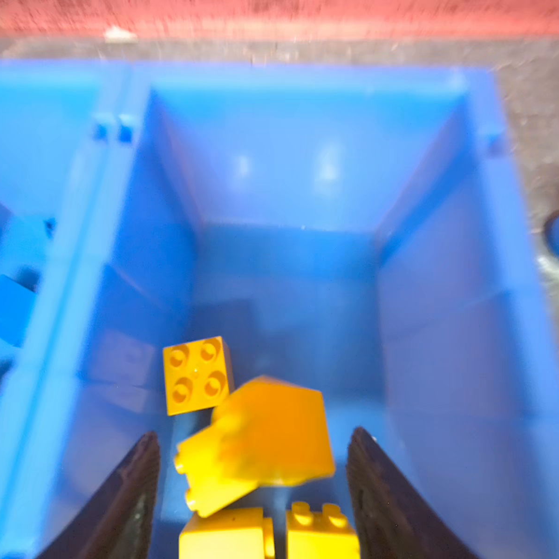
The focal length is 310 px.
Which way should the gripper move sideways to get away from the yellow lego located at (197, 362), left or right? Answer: right
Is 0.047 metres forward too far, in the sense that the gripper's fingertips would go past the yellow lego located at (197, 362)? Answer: No.
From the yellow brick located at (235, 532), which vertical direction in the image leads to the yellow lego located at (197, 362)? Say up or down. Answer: up
